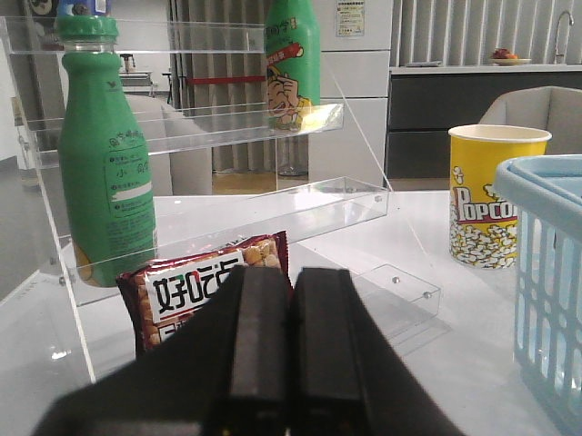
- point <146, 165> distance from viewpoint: 14 in
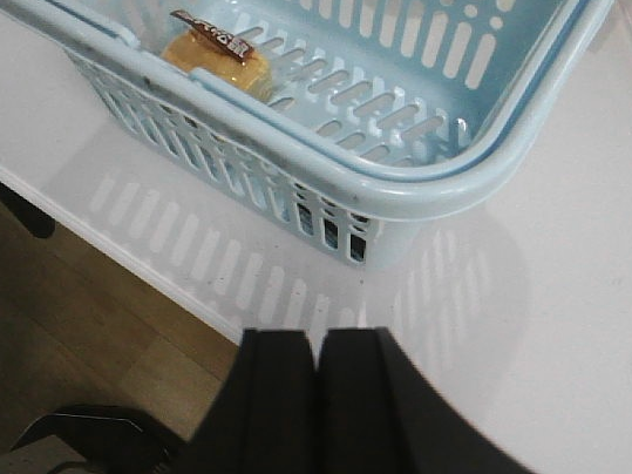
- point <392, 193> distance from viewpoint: 9 in
